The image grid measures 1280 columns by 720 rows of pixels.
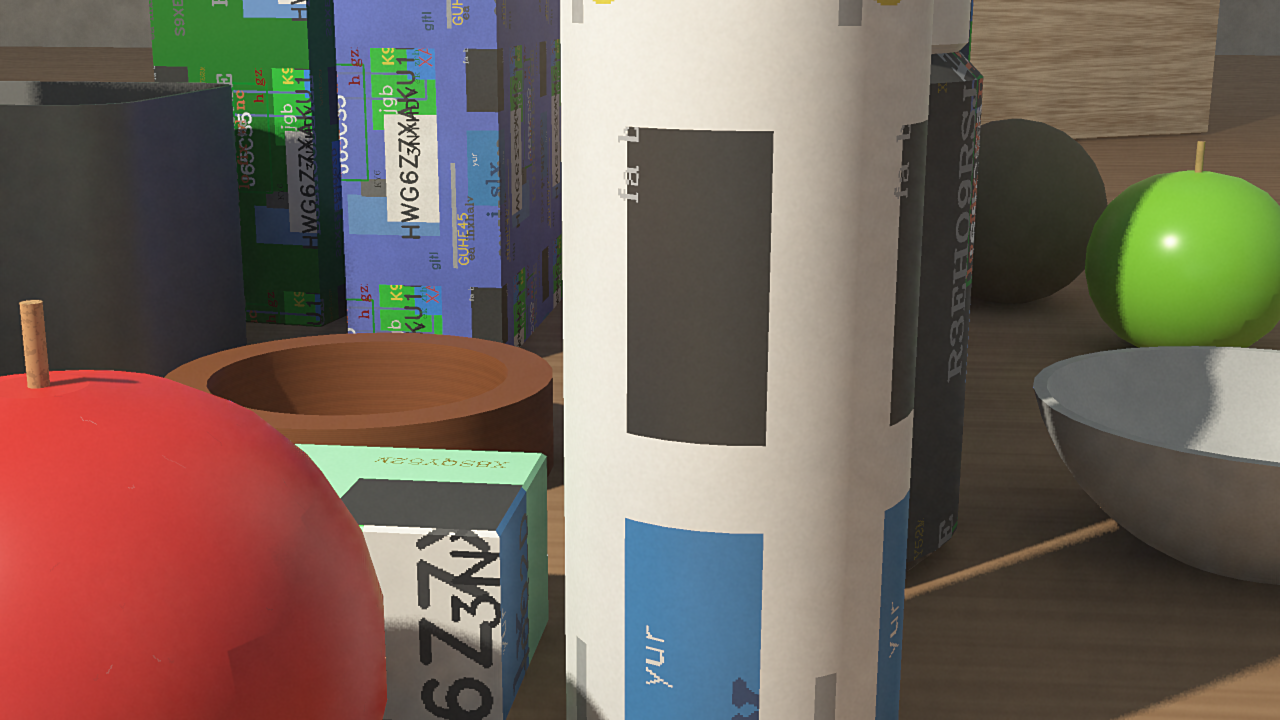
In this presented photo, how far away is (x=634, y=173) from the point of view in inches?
7.81

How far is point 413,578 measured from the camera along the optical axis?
0.797 ft

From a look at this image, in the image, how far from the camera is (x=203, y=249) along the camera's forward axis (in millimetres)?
473

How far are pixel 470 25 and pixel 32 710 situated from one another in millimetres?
342

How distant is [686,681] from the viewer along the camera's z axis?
0.694 ft

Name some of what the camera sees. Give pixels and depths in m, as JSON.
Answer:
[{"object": "ball", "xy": [1032, 211], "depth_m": 0.553}]

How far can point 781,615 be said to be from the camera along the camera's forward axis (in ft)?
0.683

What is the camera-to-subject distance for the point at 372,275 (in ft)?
1.588

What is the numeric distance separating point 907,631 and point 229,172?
0.995 ft

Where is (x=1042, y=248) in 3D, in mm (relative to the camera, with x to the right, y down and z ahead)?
(151, -42, 557)

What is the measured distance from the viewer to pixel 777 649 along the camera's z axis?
0.209m

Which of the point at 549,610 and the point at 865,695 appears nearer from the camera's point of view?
the point at 865,695

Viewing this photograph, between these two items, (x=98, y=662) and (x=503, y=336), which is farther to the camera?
(x=503, y=336)

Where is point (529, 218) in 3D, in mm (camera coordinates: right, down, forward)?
(-39, -50, 523)

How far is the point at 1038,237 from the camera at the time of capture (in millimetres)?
555

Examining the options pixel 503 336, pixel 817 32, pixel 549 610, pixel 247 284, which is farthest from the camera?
pixel 247 284

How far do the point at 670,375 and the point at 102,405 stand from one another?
0.073 metres

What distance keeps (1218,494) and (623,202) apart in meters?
0.151
